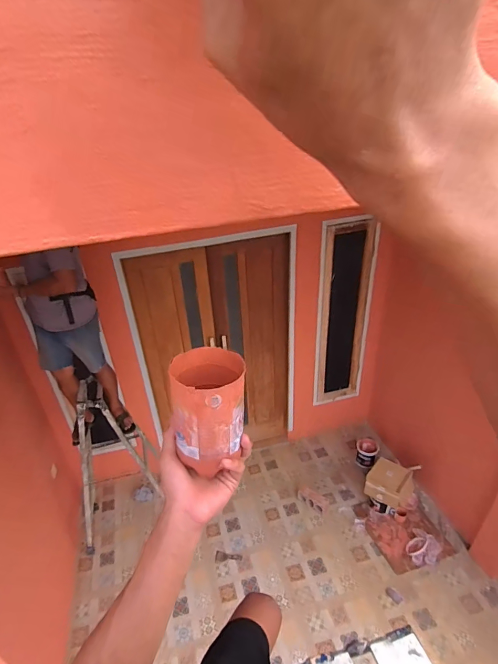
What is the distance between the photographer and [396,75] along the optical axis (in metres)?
0.126

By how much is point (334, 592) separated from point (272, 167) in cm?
282.1

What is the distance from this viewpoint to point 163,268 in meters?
2.677

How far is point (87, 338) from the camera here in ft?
6.630

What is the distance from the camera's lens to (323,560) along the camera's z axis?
2471 mm

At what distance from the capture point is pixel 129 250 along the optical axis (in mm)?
2452

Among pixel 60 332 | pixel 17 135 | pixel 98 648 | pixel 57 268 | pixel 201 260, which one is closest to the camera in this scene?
pixel 17 135

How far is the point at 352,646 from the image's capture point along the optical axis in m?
0.596

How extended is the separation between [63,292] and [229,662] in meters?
1.681

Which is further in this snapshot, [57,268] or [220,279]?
[220,279]

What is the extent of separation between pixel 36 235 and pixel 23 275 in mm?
1855

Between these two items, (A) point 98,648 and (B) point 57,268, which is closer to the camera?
(A) point 98,648

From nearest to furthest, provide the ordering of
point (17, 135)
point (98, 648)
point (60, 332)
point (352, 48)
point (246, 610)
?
1. point (352, 48)
2. point (17, 135)
3. point (98, 648)
4. point (246, 610)
5. point (60, 332)

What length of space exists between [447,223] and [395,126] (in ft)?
0.125

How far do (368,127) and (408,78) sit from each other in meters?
0.015

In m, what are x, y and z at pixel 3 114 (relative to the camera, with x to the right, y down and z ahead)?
(-0.121, -0.105, 0.191)

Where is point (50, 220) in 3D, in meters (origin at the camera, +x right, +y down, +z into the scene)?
(-0.111, -0.060, 0.212)

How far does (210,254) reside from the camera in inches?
107.07

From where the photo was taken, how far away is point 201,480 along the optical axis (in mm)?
454

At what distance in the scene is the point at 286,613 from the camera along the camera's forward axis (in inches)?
89.00

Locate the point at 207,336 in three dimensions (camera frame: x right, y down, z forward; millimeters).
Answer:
(-340, 49, 2970)

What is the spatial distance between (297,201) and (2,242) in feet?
0.571

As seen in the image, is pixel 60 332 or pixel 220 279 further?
pixel 220 279
